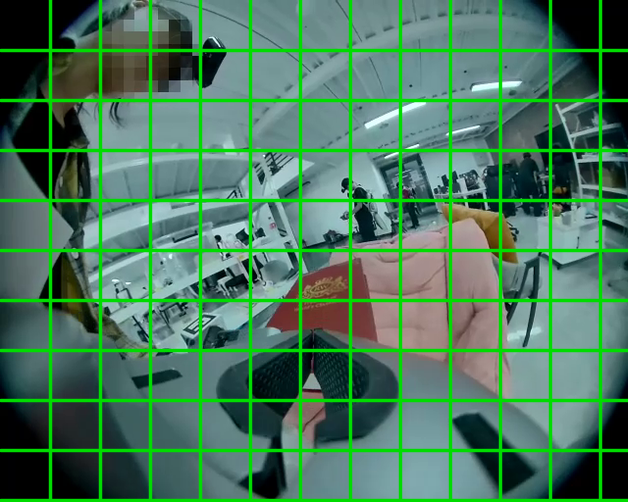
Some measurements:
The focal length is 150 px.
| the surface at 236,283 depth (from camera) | 2.10 meters |
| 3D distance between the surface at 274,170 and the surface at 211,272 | 4.63 meters |
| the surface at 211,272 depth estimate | 0.85 meters |
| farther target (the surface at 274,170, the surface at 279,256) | the surface at 274,170 |
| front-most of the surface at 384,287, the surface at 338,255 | the surface at 384,287 |
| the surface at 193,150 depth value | 2.04 meters |
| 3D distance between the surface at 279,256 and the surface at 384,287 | 1.43 meters |
